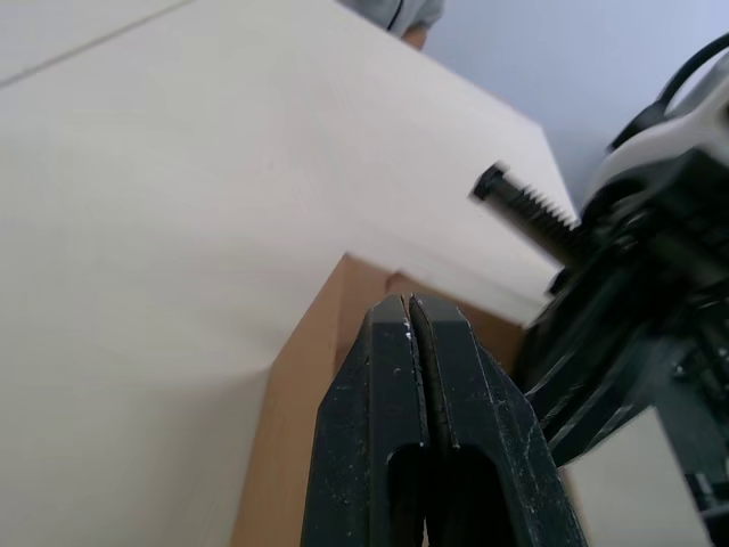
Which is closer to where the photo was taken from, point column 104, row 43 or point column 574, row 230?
Point column 574, row 230 is the nearer one.
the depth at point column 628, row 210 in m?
Around 0.126 m.
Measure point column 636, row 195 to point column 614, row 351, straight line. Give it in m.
I'd say 0.048 m.
